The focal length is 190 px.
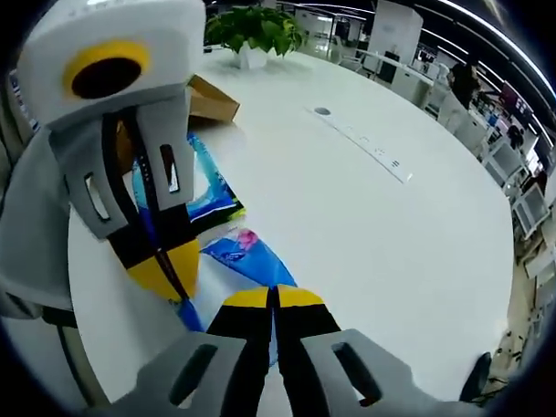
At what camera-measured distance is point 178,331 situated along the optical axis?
0.148 metres

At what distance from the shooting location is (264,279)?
12.7cm

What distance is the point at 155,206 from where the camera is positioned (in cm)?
8.8

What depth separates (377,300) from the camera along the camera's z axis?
7.15 inches

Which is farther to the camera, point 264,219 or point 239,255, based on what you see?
point 264,219

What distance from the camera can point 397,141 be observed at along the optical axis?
0.374m

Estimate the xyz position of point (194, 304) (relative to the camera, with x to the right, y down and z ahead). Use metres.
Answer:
(-0.061, 0.072, 0.120)

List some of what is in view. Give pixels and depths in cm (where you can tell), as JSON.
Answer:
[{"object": "table", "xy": [373, 250], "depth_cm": 21.8}, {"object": "power strip", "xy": [368, 149], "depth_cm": 33.9}, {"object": "potted plant", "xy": [254, 26]}, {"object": "brown cardboard shoe box", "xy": [209, 99], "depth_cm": 26.9}]

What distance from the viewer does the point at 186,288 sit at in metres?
0.109

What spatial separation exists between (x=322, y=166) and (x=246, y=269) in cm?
21.7

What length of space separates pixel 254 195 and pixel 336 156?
0.163 metres

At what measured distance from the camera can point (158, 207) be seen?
0.088 meters

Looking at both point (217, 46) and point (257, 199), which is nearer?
point (257, 199)

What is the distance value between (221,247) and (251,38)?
67.5 cm

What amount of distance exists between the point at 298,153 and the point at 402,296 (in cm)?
26.5

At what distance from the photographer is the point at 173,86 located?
58 mm

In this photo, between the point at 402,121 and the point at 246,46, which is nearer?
the point at 402,121

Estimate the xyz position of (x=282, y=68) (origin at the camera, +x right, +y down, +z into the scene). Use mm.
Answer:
(22, -566, 633)
